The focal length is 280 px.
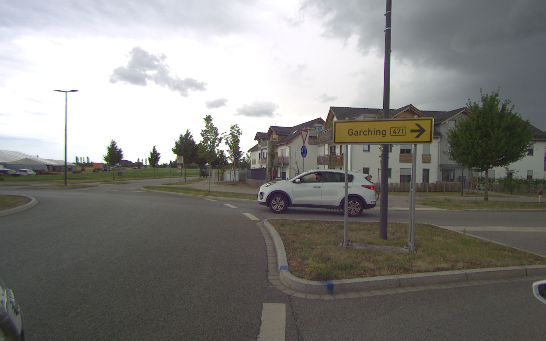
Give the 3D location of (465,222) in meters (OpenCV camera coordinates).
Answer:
(5.97, 1.49, 8.76)

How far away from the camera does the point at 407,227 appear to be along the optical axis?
7405 millimetres

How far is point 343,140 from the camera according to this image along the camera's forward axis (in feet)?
17.8

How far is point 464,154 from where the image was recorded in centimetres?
1831

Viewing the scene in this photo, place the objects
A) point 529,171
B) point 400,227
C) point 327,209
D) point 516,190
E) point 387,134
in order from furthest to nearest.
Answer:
point 529,171, point 516,190, point 327,209, point 400,227, point 387,134

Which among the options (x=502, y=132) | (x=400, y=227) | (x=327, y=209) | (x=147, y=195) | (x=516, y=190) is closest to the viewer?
(x=400, y=227)

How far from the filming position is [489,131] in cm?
1713

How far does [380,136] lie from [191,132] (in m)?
35.2

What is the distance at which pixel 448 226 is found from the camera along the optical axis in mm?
7885

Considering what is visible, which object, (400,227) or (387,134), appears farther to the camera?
(400,227)

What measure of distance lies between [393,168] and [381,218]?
84.5ft

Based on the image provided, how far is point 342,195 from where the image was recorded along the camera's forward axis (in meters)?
9.94

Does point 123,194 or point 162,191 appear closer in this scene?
point 123,194

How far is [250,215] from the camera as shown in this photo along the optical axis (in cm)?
895

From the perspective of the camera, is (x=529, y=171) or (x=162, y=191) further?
(x=529, y=171)

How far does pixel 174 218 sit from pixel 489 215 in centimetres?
1126

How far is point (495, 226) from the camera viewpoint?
7940 mm

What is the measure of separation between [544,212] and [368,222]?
947 cm

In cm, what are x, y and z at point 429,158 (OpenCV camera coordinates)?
(1837, -165, 3328)

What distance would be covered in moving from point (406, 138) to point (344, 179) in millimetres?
5184

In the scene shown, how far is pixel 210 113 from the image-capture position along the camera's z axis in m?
20.2

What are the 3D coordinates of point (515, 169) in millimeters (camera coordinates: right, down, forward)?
(29820, -408, 34659)

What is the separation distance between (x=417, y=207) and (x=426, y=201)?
10.6ft
